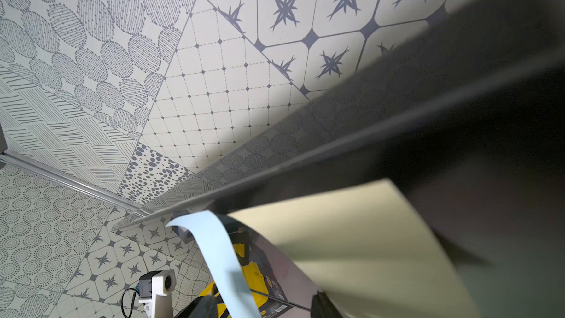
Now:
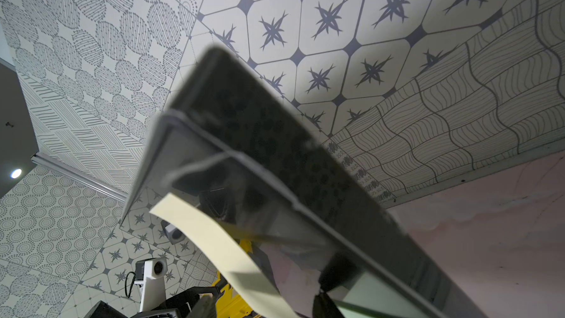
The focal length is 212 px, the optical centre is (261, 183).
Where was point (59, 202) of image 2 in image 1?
[35, 205]
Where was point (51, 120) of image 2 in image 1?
[22, 112]
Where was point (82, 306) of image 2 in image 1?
[68, 317]
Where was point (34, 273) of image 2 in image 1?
[9, 285]
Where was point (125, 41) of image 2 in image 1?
[113, 19]
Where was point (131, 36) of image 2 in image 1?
[121, 12]
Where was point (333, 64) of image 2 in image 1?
[348, 47]
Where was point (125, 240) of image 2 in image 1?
[112, 243]
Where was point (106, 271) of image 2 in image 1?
[92, 278]
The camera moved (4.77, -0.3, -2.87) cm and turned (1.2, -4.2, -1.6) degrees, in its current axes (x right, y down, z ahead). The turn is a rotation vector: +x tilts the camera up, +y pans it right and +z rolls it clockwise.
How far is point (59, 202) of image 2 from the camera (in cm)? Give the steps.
Match in image 1: (35, 205)
Lens distortion: small
Corrected for the turn = (35, 205) rotated by (-1.2, 4.2, 1.6) degrees = (65, 202)
Shift in x = 65 − 59 = 6 px, too small to triangulate
Depth by eye ≈ 80.7 cm
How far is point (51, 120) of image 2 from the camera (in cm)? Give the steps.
Match in image 1: (22, 112)
Lens distortion: small
Corrected for the turn = (22, 112) rotated by (-1.2, 4.2, 1.6) degrees = (58, 116)
Shift in x = 58 − 51 = 7 px, too small to triangulate
Depth by eye ≈ 65.3 cm
